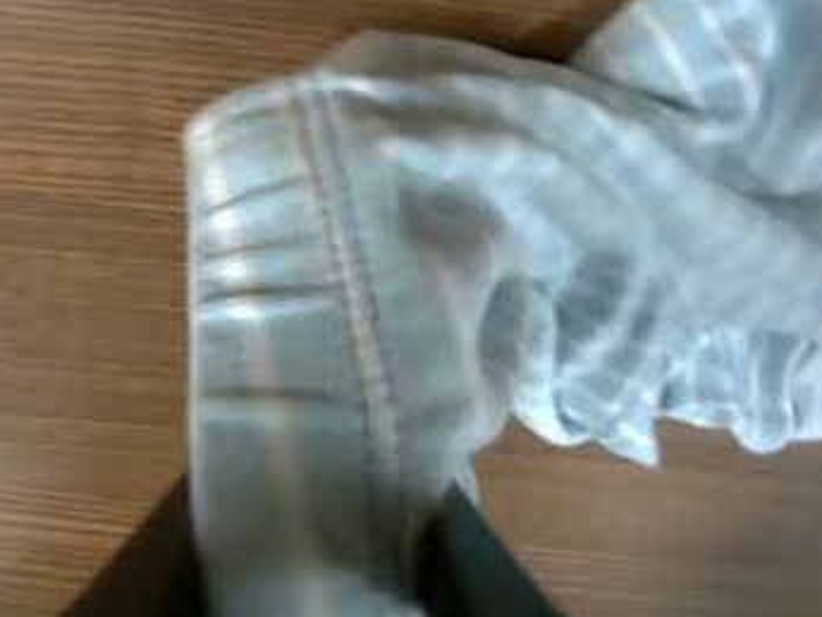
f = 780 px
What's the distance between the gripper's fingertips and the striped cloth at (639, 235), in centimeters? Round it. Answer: 12 centimeters.
